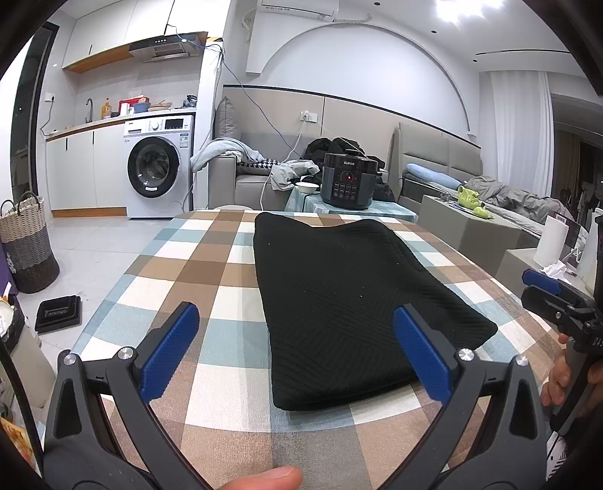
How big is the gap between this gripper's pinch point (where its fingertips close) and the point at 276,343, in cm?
11.3

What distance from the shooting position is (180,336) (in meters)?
0.088

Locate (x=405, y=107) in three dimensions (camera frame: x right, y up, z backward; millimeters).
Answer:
(1632, 1859, -2662)

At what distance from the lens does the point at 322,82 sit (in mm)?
2381

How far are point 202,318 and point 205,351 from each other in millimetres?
54

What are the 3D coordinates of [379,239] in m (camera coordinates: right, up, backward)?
(0.179, -0.007, -0.454)

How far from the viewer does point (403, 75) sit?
247.0 cm

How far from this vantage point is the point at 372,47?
2253 mm

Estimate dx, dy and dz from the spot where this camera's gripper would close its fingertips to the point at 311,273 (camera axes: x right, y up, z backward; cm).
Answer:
(2.9, -2.2, -22.1)

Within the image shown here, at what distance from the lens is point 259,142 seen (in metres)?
2.448

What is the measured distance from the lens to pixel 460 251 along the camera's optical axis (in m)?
0.753

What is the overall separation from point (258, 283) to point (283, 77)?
276.4 centimetres

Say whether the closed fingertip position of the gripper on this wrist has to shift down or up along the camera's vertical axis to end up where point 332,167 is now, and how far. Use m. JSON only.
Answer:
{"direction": "up", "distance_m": 0.388}

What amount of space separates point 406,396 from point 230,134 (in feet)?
7.149

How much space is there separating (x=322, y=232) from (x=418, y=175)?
2833 millimetres

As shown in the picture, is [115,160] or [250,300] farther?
[115,160]

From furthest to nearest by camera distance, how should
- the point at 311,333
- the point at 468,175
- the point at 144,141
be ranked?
1. the point at 468,175
2. the point at 144,141
3. the point at 311,333

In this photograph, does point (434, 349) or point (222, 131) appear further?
point (222, 131)

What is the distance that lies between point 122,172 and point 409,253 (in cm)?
238.2

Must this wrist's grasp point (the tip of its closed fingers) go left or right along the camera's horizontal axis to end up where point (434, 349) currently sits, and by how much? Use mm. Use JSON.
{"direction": "right", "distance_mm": 55}

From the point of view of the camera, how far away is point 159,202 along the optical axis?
72.43 inches

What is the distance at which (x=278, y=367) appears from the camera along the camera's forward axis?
18.5 cm

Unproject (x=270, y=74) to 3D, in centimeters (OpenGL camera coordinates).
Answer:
(-25.7, 190.4, -223.6)

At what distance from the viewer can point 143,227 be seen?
1.744 m

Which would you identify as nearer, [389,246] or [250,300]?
[250,300]

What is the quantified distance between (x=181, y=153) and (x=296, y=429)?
6.704 ft

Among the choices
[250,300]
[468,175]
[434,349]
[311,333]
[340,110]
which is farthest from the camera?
[468,175]
